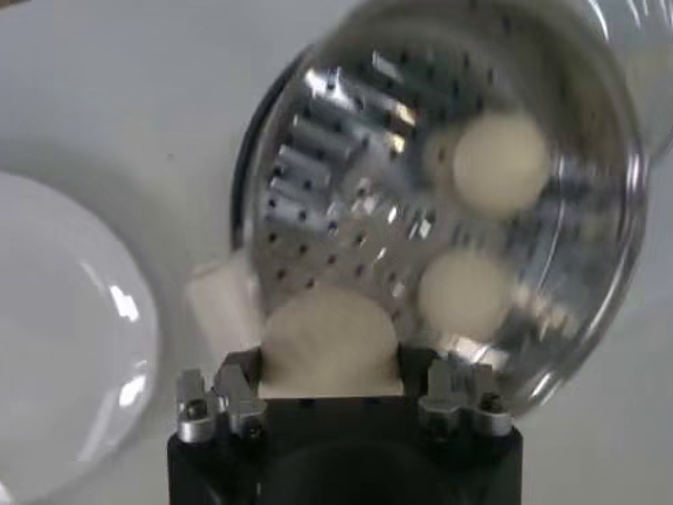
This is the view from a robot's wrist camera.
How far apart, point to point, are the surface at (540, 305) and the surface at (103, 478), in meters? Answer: 0.468 metres
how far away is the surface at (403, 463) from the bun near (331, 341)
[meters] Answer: 0.113 metres
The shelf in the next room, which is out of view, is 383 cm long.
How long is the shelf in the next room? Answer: 383 cm
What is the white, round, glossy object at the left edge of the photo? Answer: It is a plate.
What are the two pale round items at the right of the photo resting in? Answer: A shiny metal container with holes
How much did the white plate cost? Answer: The photo can't show what the plate cost, so I can't tell.
